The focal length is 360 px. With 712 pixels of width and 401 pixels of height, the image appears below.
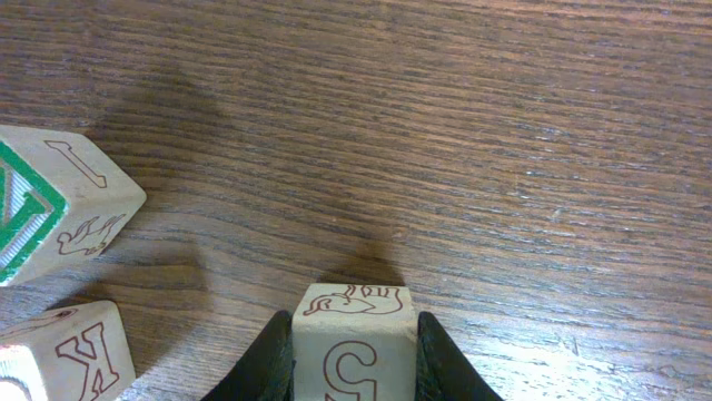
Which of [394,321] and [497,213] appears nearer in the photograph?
[394,321]

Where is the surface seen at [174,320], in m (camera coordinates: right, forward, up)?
(-0.061, 0.122, -0.041)

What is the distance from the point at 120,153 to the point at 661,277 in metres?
0.179

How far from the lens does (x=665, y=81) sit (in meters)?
0.109

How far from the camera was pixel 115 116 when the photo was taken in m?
0.117

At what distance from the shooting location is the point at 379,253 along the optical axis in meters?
0.117

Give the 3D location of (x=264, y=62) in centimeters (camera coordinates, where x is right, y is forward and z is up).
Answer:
(-2.8, 11.4, 4.3)

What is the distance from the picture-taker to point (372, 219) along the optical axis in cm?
11.6

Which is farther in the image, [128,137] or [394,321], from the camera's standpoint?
[128,137]

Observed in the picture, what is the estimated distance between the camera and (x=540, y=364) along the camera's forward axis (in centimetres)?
11.7

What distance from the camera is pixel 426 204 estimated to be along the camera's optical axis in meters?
0.115

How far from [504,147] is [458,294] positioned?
0.160ft

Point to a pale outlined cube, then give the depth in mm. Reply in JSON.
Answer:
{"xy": [354, 306], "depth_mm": 90}

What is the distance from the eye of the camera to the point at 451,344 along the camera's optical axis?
0.074 m

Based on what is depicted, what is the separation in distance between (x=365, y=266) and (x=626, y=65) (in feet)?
0.333

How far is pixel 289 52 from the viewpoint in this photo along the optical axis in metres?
0.113

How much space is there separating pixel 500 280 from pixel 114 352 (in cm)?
12.7
